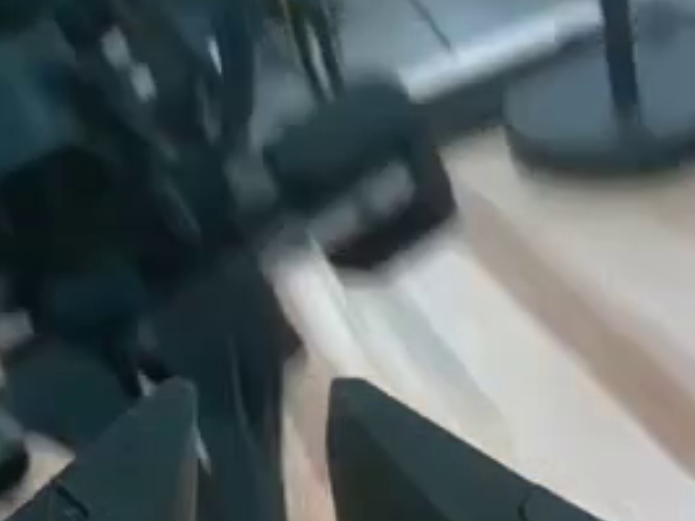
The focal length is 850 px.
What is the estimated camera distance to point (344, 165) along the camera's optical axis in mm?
217

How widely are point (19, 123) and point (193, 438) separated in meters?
0.128

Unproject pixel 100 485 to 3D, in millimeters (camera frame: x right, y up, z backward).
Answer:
(-22, -20, -72)

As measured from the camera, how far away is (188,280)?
0.219 m

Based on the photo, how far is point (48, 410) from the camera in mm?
211

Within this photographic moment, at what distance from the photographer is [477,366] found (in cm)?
43.3

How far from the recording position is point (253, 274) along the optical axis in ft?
0.740

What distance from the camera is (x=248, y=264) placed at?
0.225 m

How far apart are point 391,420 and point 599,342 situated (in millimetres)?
351

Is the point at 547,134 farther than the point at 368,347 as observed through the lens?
Yes

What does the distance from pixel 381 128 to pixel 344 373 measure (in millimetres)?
252

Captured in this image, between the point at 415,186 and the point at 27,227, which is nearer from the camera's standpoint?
the point at 27,227

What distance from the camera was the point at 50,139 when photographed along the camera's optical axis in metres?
0.190

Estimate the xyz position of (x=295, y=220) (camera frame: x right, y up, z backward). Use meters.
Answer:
(-0.015, 0.011, -0.230)

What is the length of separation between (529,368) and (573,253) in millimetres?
99

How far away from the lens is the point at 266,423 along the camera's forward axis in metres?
0.220

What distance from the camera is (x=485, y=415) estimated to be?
401mm

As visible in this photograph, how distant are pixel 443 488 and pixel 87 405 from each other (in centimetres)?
15.4

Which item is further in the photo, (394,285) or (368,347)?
(394,285)

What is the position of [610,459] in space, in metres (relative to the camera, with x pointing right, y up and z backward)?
(0.102, -0.080, -0.363)

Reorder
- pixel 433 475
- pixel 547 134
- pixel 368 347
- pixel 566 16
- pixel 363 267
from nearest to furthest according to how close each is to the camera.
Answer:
pixel 433 475 → pixel 363 267 → pixel 368 347 → pixel 547 134 → pixel 566 16

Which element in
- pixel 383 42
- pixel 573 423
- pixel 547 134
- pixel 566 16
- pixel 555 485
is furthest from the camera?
pixel 383 42
